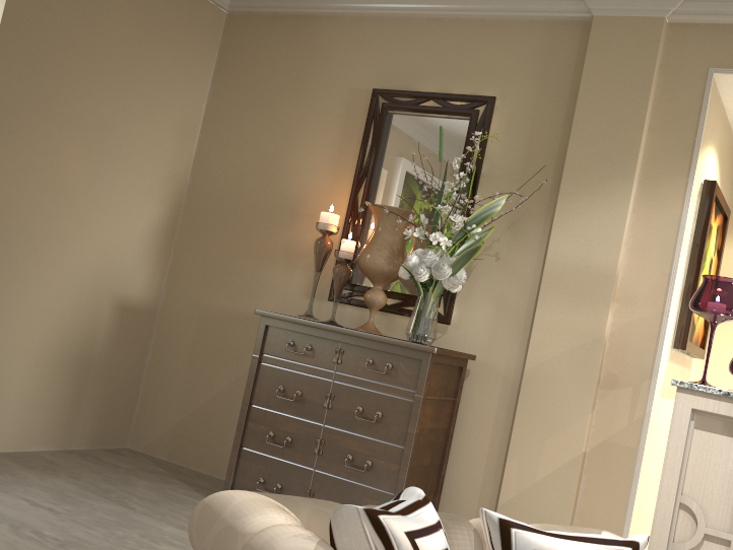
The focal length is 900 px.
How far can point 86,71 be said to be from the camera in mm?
3862

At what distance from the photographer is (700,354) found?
3.93 metres

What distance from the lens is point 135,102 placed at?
13.6 ft

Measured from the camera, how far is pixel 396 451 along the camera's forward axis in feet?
11.0

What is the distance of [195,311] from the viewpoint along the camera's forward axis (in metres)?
4.41

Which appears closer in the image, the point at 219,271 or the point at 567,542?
the point at 567,542

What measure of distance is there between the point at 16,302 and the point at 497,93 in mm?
2211

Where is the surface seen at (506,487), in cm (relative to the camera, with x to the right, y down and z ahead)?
(54, 83, 353)

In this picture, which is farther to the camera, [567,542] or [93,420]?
[93,420]

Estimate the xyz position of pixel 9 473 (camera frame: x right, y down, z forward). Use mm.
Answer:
(-1370, 762, 3467)

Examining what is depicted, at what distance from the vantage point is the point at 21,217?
12.1ft

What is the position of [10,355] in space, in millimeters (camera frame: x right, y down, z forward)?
(-1483, 336, 3755)

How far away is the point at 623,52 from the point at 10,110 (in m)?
2.45

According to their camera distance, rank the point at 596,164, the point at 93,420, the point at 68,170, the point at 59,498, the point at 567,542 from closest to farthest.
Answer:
the point at 567,542 → the point at 59,498 → the point at 596,164 → the point at 68,170 → the point at 93,420

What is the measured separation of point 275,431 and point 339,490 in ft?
1.19

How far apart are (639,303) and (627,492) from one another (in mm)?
710

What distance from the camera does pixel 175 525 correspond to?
127 inches

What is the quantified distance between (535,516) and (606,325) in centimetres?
78

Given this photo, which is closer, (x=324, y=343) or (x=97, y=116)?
(x=324, y=343)

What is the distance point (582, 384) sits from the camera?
3.45m

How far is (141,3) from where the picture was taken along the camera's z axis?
160 inches

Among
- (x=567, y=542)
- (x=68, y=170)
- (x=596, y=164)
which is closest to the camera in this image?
(x=567, y=542)

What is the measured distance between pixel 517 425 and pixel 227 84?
225 centimetres
